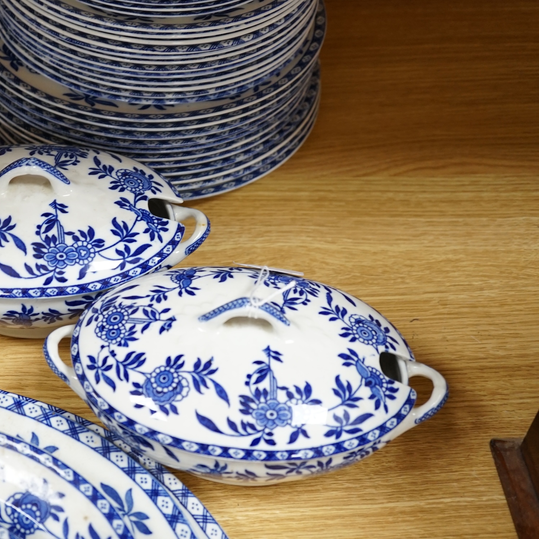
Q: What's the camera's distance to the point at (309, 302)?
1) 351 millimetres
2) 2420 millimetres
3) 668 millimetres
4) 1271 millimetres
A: 3)
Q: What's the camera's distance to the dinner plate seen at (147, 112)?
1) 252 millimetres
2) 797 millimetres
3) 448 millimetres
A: 2)
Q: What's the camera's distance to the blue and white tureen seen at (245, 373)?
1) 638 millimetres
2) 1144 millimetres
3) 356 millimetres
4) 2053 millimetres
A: 1)
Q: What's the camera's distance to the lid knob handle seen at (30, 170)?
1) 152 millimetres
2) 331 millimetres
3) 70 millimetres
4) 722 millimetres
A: 4)
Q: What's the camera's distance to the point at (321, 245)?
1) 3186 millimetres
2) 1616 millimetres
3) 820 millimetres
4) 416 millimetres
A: 3)
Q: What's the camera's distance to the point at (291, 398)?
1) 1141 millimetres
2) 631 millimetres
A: 2)
